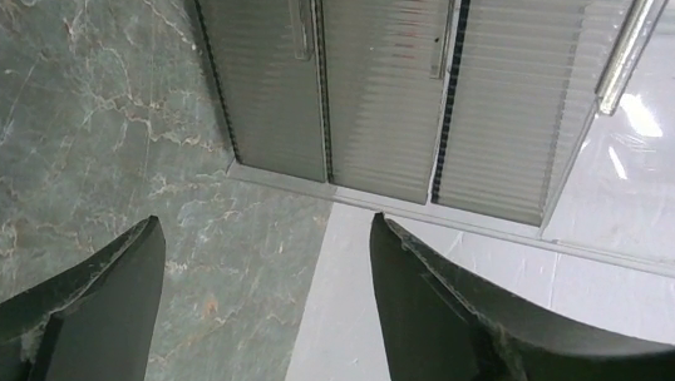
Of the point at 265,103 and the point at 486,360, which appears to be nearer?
the point at 486,360

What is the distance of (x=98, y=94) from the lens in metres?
0.174

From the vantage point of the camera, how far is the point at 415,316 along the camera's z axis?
0.105 m

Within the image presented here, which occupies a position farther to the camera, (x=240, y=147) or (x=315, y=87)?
(x=240, y=147)

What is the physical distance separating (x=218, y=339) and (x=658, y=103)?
552 mm

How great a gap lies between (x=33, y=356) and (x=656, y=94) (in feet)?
2.310

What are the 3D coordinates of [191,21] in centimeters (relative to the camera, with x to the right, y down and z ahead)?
(-6.3, -7.2, 22.2)

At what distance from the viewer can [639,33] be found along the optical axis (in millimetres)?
170

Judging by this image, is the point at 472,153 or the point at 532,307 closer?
the point at 532,307

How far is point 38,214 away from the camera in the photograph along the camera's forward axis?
158 mm

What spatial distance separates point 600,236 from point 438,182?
411 mm

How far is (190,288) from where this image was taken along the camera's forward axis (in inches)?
11.00

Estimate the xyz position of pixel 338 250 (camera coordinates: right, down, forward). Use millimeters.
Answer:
(-2, 66, 611)

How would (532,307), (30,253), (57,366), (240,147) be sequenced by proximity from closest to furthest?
(57,366), (532,307), (30,253), (240,147)

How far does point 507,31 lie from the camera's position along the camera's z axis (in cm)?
18.5

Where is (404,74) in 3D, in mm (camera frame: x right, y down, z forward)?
(25, -44, 209)

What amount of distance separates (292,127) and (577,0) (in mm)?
126

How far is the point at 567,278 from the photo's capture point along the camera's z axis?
23.14 inches

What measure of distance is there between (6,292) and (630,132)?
63.9cm

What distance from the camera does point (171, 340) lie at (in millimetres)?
270

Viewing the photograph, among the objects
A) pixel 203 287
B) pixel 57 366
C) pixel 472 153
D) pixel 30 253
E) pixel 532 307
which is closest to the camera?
pixel 57 366

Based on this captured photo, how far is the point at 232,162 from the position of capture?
0.300 m
